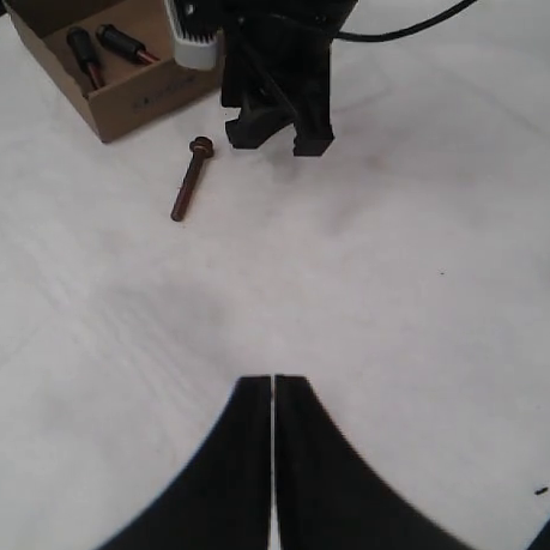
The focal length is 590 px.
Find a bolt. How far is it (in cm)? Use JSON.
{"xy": [191, 180], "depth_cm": 43.9}
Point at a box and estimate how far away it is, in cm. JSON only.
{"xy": [139, 103], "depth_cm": 45.3}
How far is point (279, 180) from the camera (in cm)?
45.0
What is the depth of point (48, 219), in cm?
43.2
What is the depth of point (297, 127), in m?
0.335
